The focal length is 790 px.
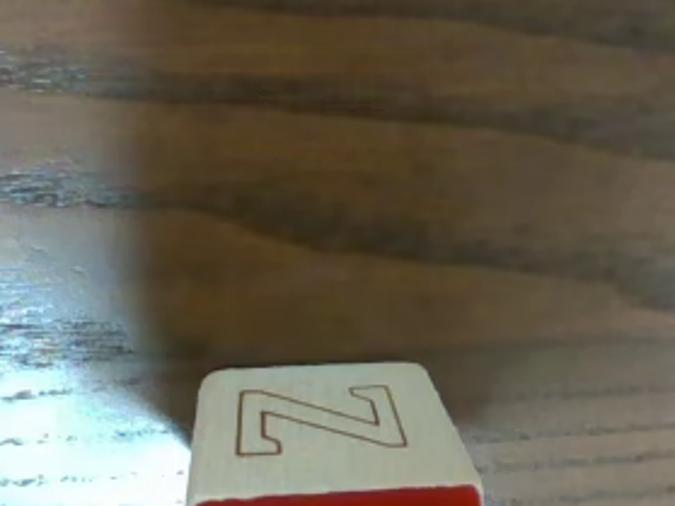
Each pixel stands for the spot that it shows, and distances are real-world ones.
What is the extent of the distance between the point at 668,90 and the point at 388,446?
5.7 centimetres

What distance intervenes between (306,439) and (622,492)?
58 millimetres

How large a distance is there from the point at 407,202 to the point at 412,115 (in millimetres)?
11

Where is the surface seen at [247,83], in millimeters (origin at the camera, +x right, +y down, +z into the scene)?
(-11, -20, 95)

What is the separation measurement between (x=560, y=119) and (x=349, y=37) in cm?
2.9

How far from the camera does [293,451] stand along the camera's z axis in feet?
0.273

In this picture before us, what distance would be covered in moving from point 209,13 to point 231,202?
0.023m

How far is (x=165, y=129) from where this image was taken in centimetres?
9.6

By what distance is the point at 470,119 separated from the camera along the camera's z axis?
0.325ft

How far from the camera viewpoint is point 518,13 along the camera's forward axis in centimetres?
9.6

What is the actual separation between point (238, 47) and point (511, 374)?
5.7cm

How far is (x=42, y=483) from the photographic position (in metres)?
0.108

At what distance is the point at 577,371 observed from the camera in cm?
11.1

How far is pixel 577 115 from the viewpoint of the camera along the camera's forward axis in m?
0.100

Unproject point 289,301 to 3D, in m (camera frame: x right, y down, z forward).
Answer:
(-0.006, 0.006, 0.104)

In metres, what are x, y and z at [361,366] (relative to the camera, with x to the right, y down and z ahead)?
(0.003, 0.015, 0.105)

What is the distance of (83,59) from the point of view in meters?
0.093

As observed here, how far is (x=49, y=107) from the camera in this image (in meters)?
0.094
